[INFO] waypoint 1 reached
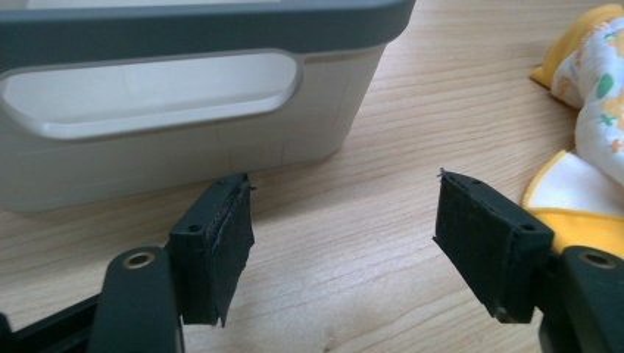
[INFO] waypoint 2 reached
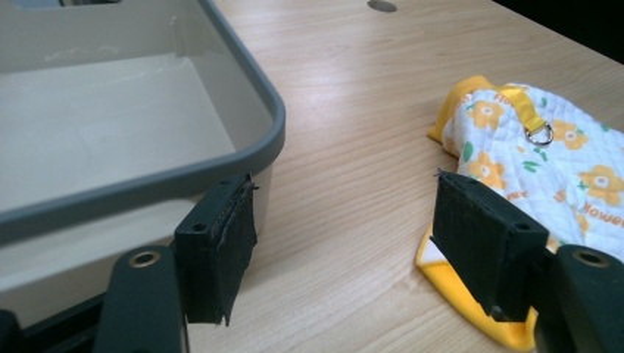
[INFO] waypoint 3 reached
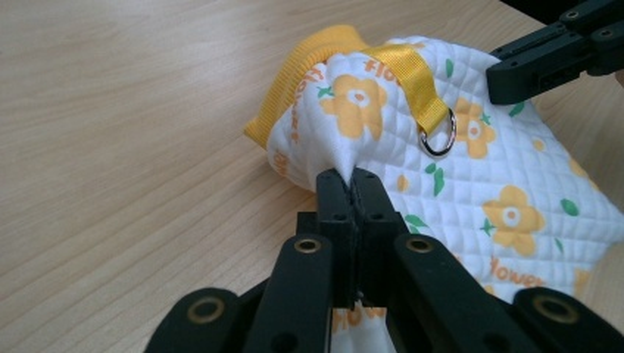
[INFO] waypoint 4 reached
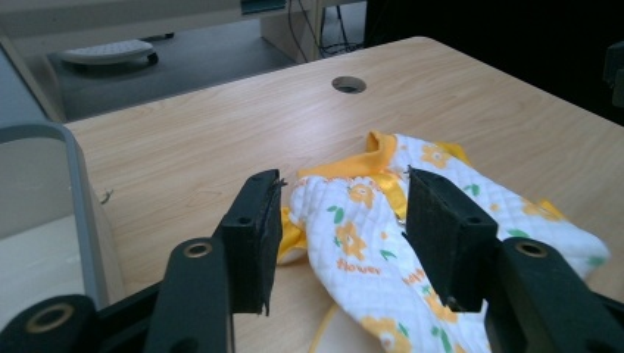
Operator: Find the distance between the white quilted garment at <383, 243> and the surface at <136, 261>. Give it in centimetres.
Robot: approx 19.0 centimeters
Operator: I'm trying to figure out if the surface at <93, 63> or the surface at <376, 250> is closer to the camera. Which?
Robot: That's the surface at <376, 250>.
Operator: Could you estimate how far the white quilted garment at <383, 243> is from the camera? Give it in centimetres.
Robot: Roughly 24.6 centimeters from the viewpoint.
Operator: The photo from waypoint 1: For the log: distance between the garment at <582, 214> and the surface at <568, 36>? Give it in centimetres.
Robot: Estimated: 14.1 centimeters.
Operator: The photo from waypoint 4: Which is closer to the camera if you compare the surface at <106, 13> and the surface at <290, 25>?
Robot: The surface at <106, 13> is the nearer one.
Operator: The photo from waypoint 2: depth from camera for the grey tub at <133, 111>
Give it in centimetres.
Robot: About 27.7 centimeters from the camera.
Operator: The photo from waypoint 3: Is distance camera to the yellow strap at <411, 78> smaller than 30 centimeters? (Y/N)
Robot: Y
